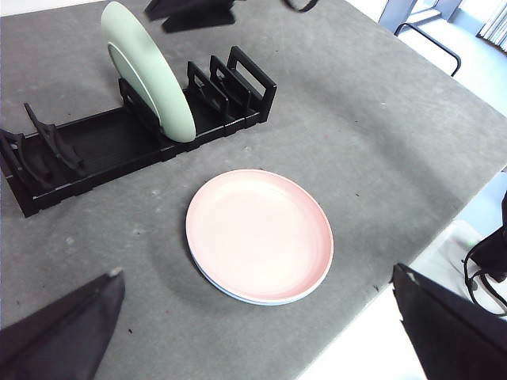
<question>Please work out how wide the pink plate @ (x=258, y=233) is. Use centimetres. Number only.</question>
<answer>20.1</answer>
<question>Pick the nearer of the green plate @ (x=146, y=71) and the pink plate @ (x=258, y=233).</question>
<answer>green plate</answer>
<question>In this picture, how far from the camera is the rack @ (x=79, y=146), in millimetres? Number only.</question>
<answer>525</answer>
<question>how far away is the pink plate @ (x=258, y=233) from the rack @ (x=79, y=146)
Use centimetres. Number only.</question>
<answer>28.8</answer>
